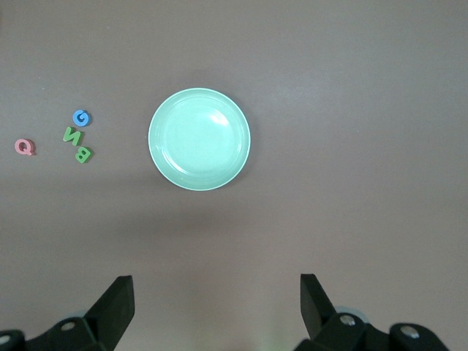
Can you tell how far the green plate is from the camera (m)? 0.567
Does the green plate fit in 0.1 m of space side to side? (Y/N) N
